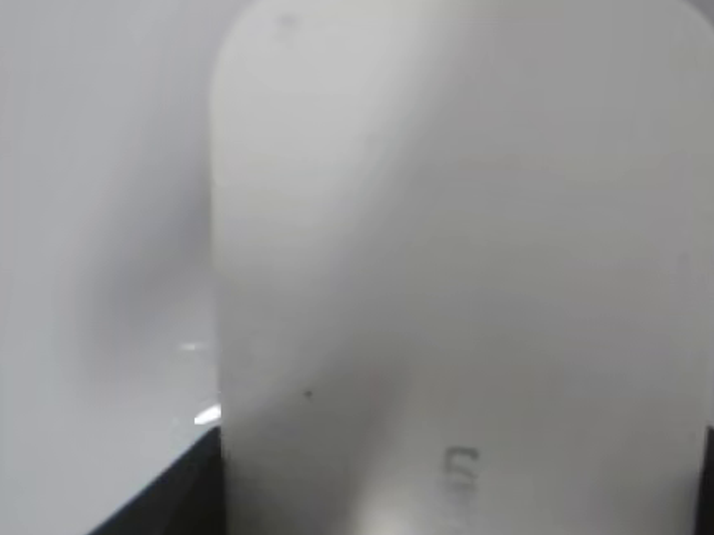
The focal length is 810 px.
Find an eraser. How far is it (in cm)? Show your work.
Pixel: (469, 355)
Edge pixels: (221, 351), (713, 351)
Apparent span = 713 - 221 = 492 px
True span ~ 6.2 cm
Distance = focal length * true span / apparent span = 810 * 6.2 / 492 = 10.2 cm
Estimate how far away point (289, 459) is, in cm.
10.5
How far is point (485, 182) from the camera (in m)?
0.098
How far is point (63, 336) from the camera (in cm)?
13.4
